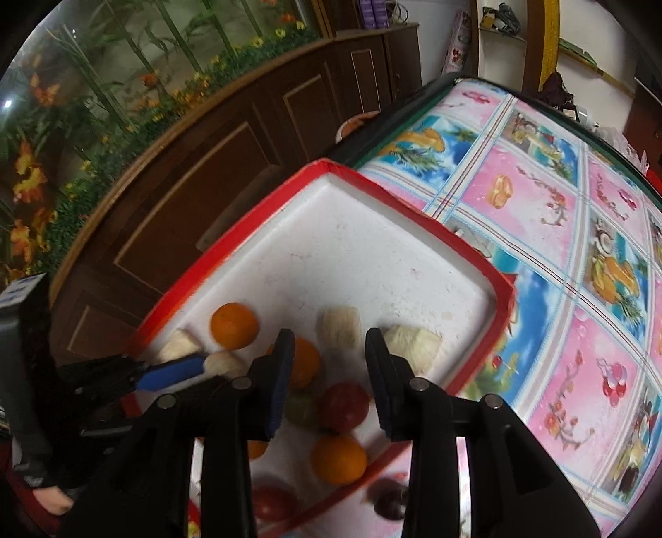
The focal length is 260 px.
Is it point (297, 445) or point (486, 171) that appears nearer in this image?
point (297, 445)

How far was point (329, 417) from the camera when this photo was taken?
13.3cm

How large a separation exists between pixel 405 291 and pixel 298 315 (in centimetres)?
8.1

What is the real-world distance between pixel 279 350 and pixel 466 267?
0.144 metres

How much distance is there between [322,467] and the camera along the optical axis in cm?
11.6

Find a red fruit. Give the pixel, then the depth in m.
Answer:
(344, 407), 0.130 m

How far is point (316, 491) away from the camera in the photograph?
0.419ft

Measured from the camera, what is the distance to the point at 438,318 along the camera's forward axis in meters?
0.166

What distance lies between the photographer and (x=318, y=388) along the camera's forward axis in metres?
0.160

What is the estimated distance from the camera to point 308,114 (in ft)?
3.073

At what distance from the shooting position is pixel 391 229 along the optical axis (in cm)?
20.3

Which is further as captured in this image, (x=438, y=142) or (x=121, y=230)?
(x=121, y=230)

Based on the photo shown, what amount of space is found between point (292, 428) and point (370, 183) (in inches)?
7.57

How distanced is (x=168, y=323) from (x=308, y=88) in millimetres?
1042

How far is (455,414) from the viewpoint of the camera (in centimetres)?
6.6

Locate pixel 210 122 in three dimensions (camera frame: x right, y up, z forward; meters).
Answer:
(-0.375, 0.480, 0.647)

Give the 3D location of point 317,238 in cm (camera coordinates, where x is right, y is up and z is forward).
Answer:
(-0.9, 2.9, 21.2)

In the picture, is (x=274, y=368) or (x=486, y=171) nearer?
(x=274, y=368)
